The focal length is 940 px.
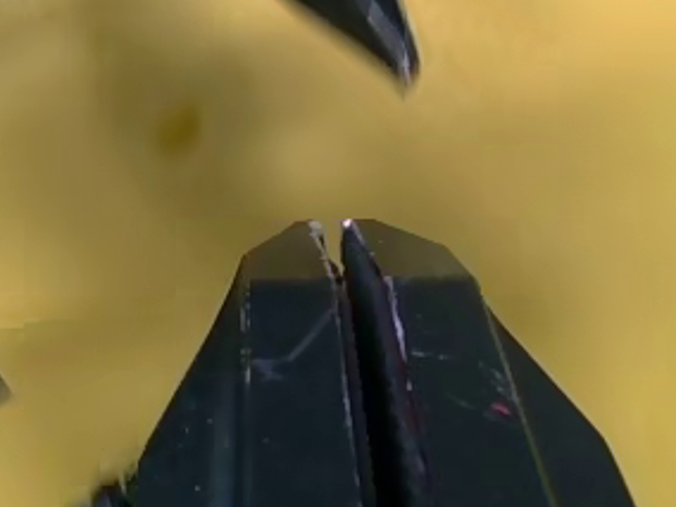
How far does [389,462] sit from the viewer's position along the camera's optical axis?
0.225ft

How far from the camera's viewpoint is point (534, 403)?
71 millimetres

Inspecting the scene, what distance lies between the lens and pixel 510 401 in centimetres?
6.9

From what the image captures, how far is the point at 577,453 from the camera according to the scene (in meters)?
0.068

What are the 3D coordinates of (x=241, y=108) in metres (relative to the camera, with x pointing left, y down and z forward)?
(0.020, -0.030, 0.189)

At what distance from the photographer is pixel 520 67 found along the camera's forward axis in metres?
0.184

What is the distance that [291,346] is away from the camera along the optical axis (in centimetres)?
6.9

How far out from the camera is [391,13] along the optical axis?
5.24 inches

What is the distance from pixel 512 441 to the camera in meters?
0.066

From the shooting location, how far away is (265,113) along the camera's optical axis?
0.618 ft
